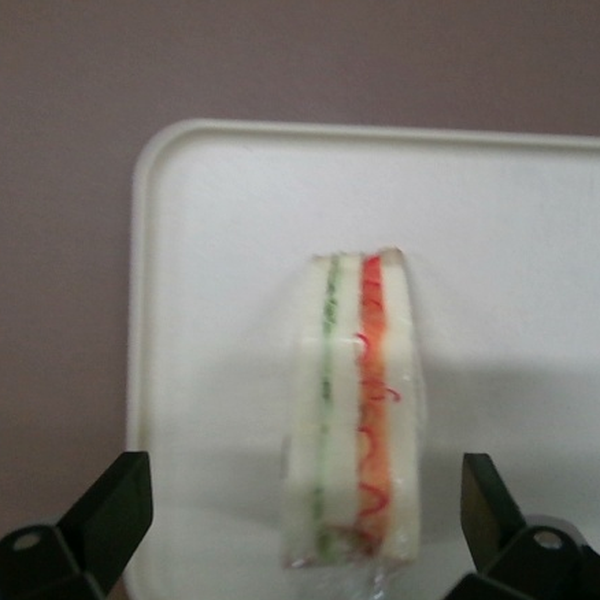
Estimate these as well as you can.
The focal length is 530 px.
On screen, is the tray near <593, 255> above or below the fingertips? Above
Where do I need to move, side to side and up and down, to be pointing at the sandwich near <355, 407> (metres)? 0.014 meters right; 0.004 meters up
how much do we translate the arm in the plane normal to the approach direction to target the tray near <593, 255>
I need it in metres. 0.137 meters right; 0.052 meters up
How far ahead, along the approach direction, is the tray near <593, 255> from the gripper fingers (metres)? Around 0.116 meters
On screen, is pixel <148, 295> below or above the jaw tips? Above
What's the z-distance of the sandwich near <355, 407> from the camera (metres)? Around 0.196 meters
